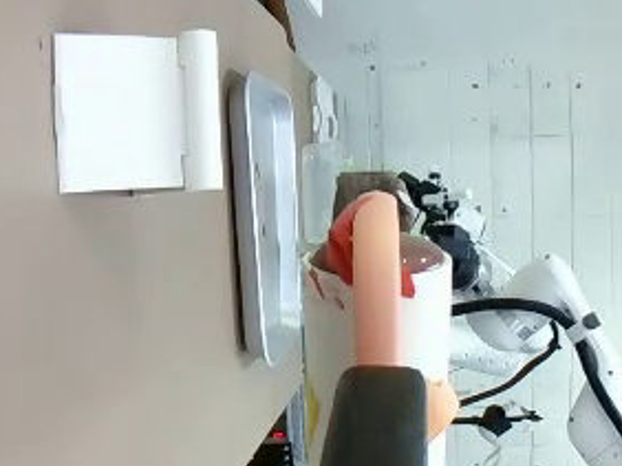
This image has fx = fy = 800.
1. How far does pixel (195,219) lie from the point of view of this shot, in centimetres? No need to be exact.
about 78 cm
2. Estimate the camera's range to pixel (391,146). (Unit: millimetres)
about 3897 mm
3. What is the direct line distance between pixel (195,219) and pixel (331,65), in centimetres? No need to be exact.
about 327 cm
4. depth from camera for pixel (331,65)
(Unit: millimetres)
about 3937 mm
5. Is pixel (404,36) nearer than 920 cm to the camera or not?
yes
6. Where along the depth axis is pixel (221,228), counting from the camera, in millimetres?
about 873 mm
